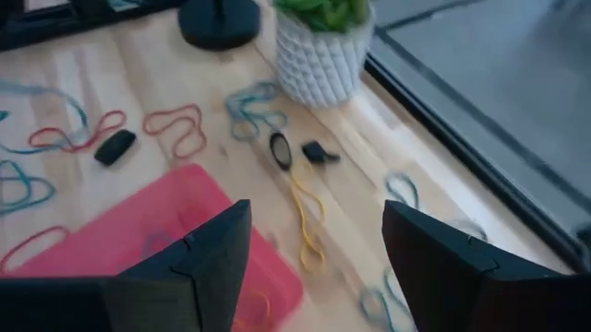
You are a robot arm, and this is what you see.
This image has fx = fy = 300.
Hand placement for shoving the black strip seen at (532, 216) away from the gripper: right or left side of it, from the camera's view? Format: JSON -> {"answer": "left"}
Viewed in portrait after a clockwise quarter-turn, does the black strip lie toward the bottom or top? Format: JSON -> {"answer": "bottom"}
